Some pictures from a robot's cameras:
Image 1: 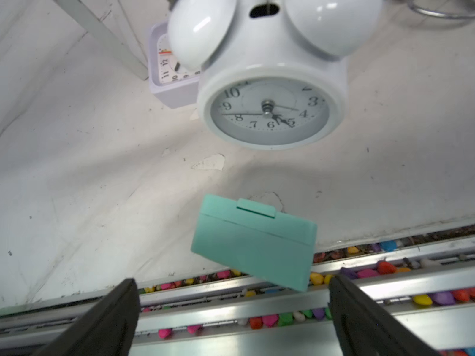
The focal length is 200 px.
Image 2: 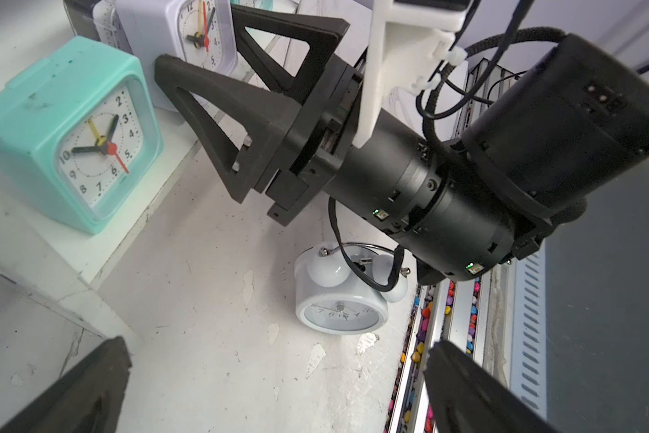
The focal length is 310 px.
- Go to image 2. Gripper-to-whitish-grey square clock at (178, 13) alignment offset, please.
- left: 5.0 centimetres; up: 8.9 centimetres
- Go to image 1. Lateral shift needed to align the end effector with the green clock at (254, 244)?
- right: 1.1 centimetres
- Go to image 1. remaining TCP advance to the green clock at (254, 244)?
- roughly 1.9 centimetres
